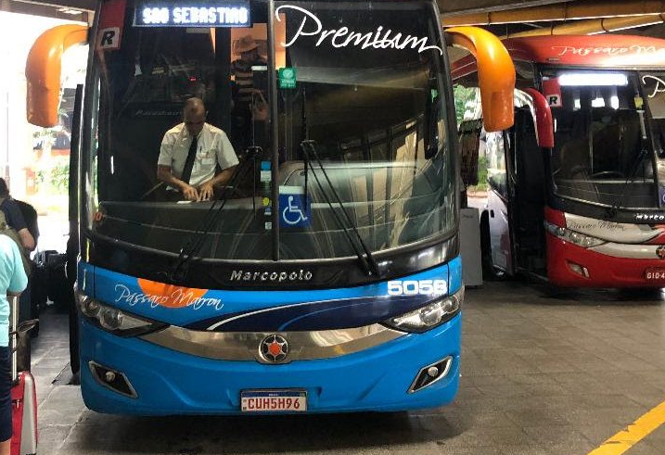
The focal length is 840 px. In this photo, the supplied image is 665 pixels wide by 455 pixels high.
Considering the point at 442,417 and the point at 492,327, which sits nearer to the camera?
the point at 442,417

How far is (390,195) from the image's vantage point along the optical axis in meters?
5.35

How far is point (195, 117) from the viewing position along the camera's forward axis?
5.28 metres

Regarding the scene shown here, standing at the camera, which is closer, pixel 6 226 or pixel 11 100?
pixel 6 226

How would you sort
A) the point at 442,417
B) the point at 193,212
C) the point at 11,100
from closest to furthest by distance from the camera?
the point at 193,212 → the point at 442,417 → the point at 11,100

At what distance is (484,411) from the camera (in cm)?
623

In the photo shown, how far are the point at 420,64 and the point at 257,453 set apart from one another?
2709mm

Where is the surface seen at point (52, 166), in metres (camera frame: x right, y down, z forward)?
(-7.65, -1.67, 22.62)

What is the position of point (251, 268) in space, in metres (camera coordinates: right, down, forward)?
(-0.49, 0.24, 5.06)

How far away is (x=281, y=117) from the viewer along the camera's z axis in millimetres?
5232

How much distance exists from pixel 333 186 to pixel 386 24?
44.9 inches

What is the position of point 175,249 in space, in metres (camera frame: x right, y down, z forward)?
(-0.95, 0.13, 5.06)

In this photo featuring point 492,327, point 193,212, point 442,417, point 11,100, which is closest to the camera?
point 193,212

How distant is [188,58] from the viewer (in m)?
5.30

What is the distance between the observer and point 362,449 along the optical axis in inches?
213

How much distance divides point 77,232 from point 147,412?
1.30m

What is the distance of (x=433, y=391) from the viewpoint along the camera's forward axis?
540 centimetres

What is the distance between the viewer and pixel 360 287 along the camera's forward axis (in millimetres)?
5148

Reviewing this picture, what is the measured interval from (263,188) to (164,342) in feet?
3.61

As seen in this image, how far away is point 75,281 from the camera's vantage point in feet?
17.9

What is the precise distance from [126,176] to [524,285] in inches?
335

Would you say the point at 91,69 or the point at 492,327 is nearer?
the point at 91,69

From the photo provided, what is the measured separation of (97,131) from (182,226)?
2.76 feet
